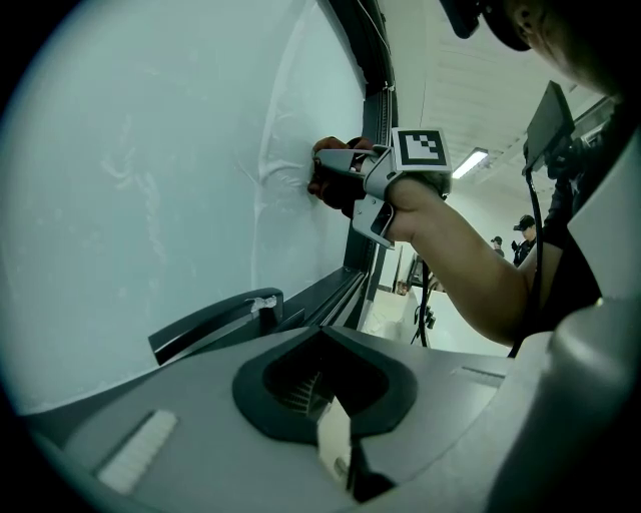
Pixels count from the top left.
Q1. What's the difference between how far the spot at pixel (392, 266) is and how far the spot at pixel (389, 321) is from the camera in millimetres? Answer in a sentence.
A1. Relative to the spot at pixel (389, 321), the spot at pixel (392, 266) is further back by 1379 mm.

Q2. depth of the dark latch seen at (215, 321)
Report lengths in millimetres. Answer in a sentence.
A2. Seen from the camera, the dark latch seen at (215, 321) lies at a depth of 89 mm.

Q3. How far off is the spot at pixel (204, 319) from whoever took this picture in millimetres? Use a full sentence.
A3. The distance between the camera and the spot at pixel (204, 319) comes out to 83 mm.

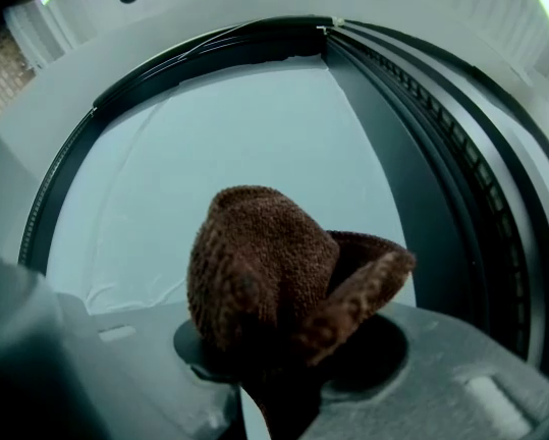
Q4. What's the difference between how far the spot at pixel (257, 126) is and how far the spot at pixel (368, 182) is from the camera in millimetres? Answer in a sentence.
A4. Relative to the spot at pixel (368, 182), the spot at pixel (257, 126) is further back by 53 mm.

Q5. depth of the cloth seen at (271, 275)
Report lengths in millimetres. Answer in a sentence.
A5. Seen from the camera, the cloth seen at (271, 275) lies at a depth of 81 mm.

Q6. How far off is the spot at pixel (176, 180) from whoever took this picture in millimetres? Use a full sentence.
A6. The distance between the camera and the spot at pixel (176, 180) comes out to 173 mm.

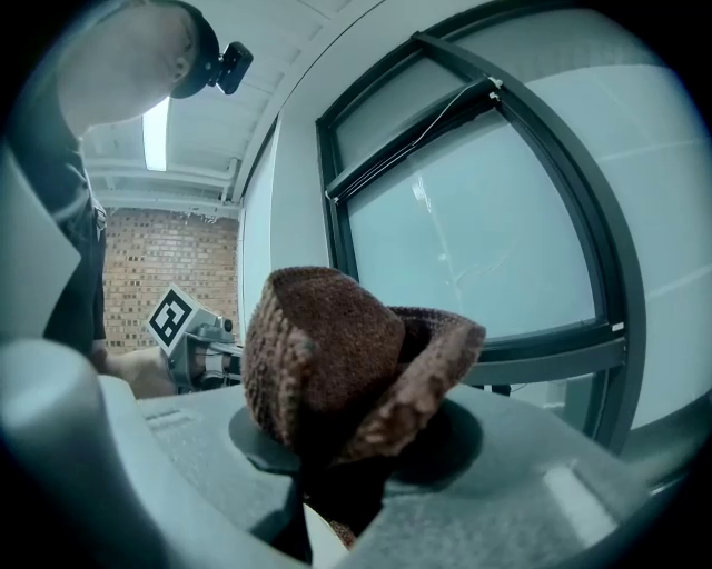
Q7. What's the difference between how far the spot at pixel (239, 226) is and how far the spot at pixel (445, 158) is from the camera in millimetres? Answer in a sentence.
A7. Relative to the spot at pixel (445, 158), the spot at pixel (239, 226) is further back by 935 mm.

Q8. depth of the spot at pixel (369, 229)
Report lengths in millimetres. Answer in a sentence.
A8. Seen from the camera, the spot at pixel (369, 229) lies at a depth of 739 mm.

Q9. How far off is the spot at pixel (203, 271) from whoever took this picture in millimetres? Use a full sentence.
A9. The distance between the camera and the spot at pixel (203, 271) comes out to 1247 mm.

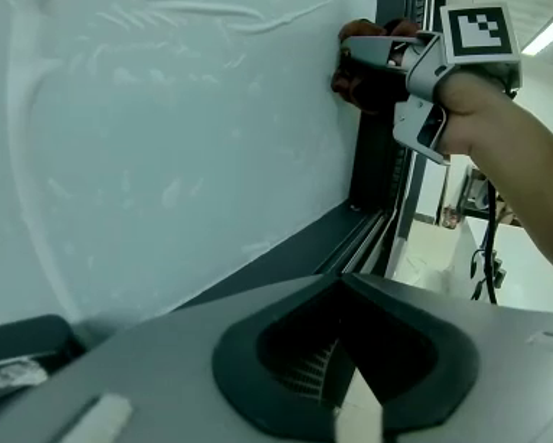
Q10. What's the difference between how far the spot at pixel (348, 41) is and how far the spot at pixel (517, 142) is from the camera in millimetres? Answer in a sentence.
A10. Relative to the spot at pixel (517, 142), the spot at pixel (348, 41) is further back by 87 mm.

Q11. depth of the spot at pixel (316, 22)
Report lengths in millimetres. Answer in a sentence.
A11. Seen from the camera, the spot at pixel (316, 22) lies at a depth of 162 mm.

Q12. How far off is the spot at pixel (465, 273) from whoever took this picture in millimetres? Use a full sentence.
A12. The distance between the camera and the spot at pixel (465, 273) comes out to 1167 mm.

